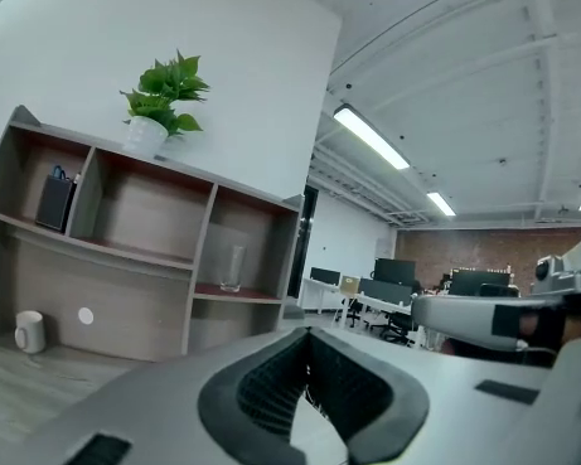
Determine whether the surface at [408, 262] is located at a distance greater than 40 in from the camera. yes
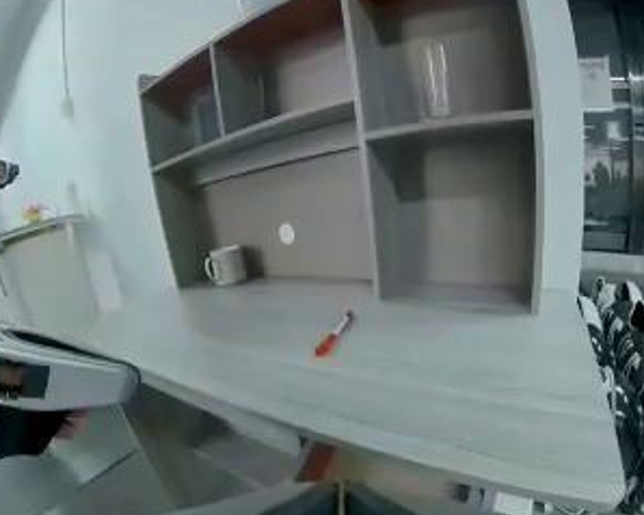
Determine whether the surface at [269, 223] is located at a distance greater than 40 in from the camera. no
